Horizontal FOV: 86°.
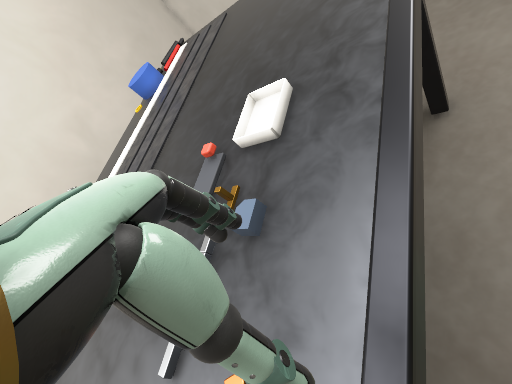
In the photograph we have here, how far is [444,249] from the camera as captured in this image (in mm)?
991

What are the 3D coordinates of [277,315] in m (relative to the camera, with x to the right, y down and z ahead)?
(0.026, 0.150, 0.335)

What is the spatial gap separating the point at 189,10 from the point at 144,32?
44.0 centimetres

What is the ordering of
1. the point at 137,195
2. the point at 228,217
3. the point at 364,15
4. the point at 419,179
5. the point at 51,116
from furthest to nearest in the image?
the point at 51,116
the point at 364,15
the point at 419,179
the point at 228,217
the point at 137,195

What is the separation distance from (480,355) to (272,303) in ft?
2.81

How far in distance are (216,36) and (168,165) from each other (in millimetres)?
629

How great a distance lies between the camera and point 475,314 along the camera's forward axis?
85.6 centimetres

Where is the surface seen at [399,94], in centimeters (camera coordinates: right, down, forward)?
(18.7, -12.7, 35.8)

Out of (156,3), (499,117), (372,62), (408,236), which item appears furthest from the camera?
(156,3)

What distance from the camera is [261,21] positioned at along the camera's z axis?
85.4cm

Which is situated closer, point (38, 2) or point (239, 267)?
point (239, 267)

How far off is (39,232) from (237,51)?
0.91m

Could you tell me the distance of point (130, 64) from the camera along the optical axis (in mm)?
1980

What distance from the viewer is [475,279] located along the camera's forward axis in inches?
35.32

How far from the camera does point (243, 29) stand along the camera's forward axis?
36.27 inches

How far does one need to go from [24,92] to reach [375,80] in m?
1.84

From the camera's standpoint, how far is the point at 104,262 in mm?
63

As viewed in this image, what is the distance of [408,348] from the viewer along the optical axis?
0.23 m

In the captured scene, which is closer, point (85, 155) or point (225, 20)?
point (225, 20)

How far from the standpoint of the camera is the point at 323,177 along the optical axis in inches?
15.58

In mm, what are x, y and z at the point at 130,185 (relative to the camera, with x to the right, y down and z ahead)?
(-41, -2, 91)

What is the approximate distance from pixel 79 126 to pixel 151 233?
1.97 metres

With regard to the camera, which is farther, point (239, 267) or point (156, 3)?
point (156, 3)
